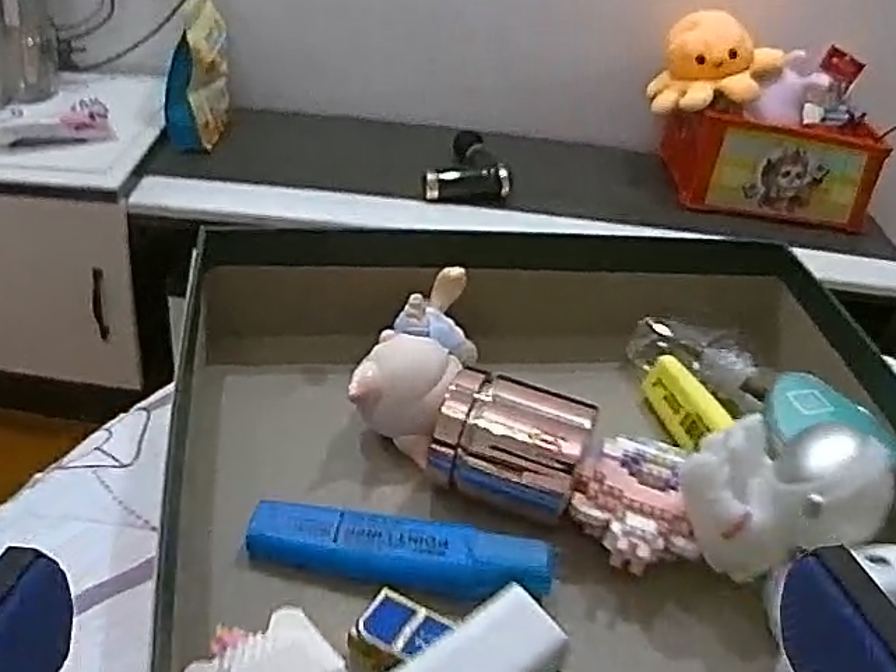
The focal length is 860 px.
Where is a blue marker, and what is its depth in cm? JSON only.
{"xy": [399, 548], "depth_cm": 27.2}
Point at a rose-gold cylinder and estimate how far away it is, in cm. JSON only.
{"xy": [517, 450], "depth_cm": 28.4}
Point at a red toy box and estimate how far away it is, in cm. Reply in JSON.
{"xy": [776, 171], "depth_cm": 120.8}
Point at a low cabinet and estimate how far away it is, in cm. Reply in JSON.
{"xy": [580, 185], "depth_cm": 127.2}
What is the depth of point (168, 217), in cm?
110.6
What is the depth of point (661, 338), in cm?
37.3
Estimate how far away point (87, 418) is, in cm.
131.4
